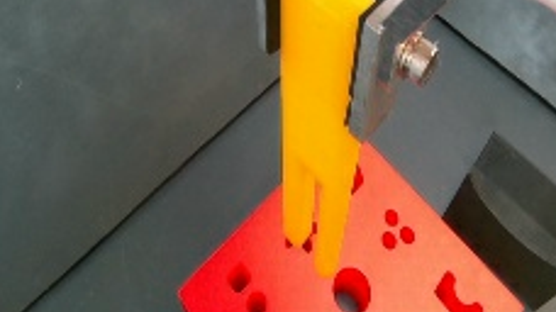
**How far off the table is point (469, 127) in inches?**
Approx. 0.0 inches

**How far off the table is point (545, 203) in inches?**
Approx. 0.8 inches

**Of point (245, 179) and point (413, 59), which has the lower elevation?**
Point (245, 179)

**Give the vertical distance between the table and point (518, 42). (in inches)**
Approx. 1.5 inches

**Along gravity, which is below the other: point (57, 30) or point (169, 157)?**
Point (169, 157)

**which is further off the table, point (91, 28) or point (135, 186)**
Point (91, 28)

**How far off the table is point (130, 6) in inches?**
Approx. 4.5 inches

